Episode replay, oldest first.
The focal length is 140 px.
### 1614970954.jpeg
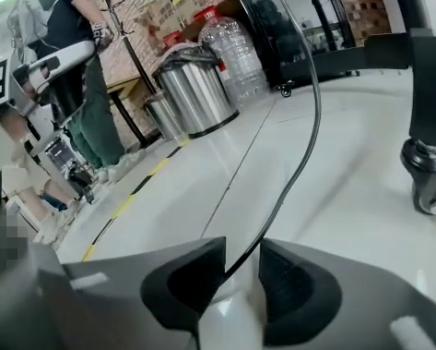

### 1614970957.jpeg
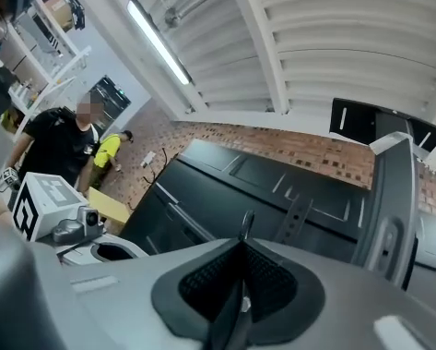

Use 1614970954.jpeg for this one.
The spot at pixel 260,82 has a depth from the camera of 53.8 cm.
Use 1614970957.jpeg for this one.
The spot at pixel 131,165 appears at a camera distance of 260.3 cm.
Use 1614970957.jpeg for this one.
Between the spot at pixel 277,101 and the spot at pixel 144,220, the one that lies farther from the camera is the spot at pixel 277,101.
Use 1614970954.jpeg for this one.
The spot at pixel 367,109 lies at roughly 15.7 cm from the camera.
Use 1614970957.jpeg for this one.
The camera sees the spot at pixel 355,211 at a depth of 17.7 cm.
